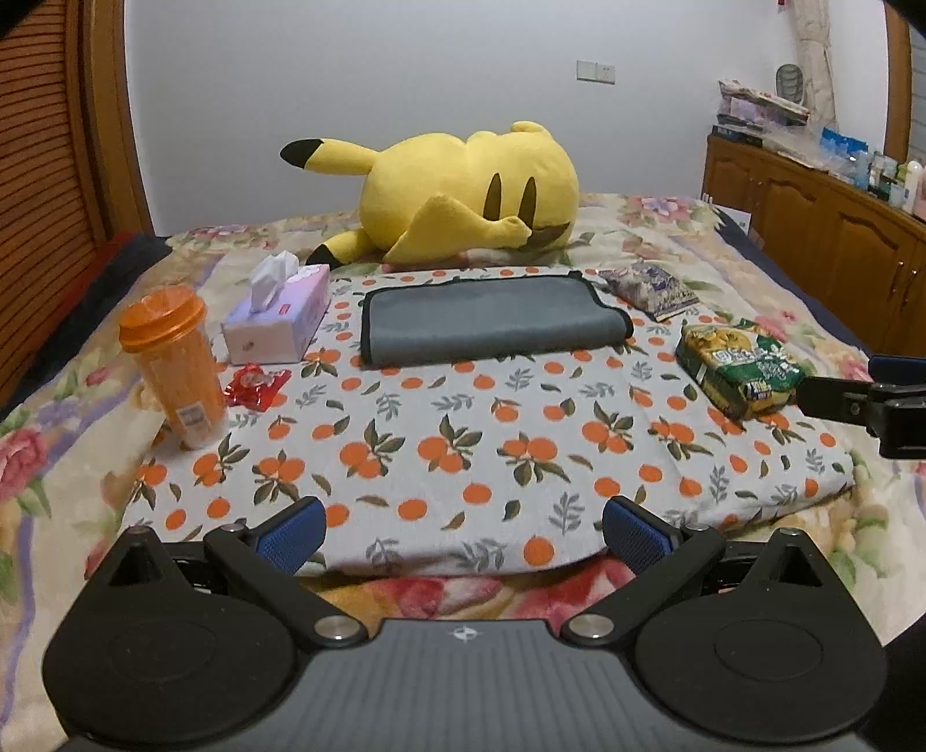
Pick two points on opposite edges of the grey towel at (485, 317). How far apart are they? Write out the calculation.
Physical span: about 29.9 cm
Endpoints: (361, 328), (617, 307)
Span in pixels = sqrt((617 - 361)^2 + (328 - 307)^2) = 257 px
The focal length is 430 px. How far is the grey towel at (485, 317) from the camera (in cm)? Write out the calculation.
Distance from the camera = focal length * physical span / span in pixels = 430 * 29.9 / 257 = 50.0 cm
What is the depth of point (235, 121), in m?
1.259
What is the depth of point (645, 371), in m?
0.426
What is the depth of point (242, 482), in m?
0.308
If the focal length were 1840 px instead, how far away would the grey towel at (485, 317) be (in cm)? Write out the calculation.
Distance from the camera = focal length * physical span / span in pixels = 1840 * 29.9 / 257 = 214.1 cm
